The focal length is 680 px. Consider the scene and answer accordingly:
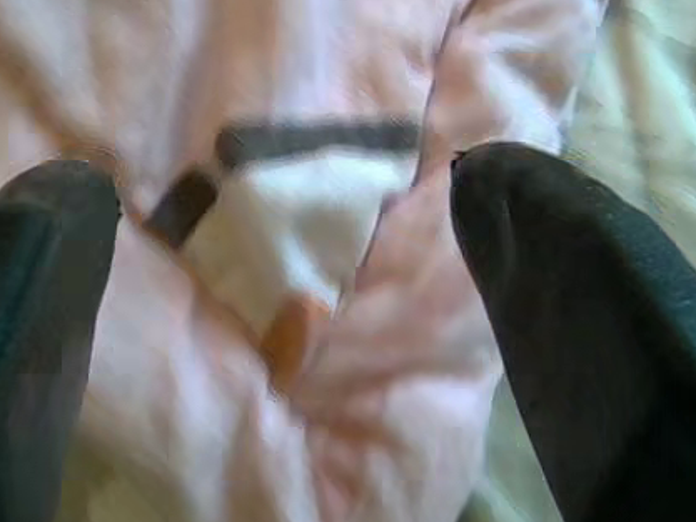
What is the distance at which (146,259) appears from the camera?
14.1cm

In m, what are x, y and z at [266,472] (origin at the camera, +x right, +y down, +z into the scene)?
(-0.018, 0.045, 0.143)

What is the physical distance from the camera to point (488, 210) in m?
0.095

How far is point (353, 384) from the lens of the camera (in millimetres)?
147

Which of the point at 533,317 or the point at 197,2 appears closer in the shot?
the point at 533,317

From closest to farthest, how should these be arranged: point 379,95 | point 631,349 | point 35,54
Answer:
1. point 631,349
2. point 35,54
3. point 379,95

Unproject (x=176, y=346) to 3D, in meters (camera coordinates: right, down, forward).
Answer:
(-0.038, 0.018, 0.141)

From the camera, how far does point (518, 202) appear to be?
8.7 centimetres

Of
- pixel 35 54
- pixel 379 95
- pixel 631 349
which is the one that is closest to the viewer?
pixel 631 349

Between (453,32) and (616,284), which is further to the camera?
(453,32)

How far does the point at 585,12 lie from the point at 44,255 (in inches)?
6.54

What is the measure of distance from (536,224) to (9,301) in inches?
2.32

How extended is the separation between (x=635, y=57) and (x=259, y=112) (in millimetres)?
112

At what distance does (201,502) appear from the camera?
14.1cm

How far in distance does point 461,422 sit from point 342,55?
88 mm

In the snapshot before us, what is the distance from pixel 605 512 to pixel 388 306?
0.267ft

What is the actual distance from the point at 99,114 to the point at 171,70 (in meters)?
0.018

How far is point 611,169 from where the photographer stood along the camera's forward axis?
18.1cm

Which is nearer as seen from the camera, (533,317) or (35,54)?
(533,317)

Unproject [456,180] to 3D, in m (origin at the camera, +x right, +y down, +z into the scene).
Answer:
(0.017, -0.013, 0.110)

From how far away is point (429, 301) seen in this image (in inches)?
6.02

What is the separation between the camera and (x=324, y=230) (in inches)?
5.86

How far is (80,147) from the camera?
13.3 cm
